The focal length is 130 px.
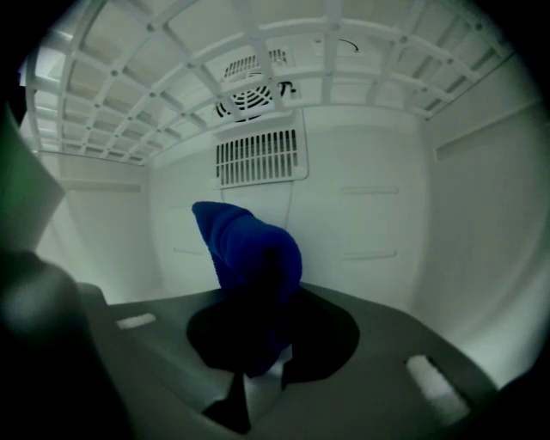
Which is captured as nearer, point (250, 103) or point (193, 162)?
point (250, 103)

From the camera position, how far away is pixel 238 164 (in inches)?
4.99

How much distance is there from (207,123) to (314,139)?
0.336ft

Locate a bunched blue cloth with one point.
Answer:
(250, 250)

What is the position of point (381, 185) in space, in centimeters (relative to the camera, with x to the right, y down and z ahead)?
(9.5, -2.9, 9.7)

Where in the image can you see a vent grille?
(257, 158)

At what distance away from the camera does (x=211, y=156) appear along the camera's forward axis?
0.133m

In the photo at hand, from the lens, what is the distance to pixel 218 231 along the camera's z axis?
8.8 cm

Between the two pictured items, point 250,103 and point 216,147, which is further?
point 216,147

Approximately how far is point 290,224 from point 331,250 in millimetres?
45

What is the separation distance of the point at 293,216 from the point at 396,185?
0.336ft

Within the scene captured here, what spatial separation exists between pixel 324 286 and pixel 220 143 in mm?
189

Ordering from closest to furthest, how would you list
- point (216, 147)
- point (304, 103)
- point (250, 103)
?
point (304, 103) → point (250, 103) → point (216, 147)

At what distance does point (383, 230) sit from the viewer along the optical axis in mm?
99

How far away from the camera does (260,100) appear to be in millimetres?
102

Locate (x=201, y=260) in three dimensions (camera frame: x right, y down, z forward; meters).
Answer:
(-0.094, 0.054, 0.144)

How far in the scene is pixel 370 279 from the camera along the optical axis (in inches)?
4.09

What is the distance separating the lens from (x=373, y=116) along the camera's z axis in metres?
0.090

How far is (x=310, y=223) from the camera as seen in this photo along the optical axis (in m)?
0.116
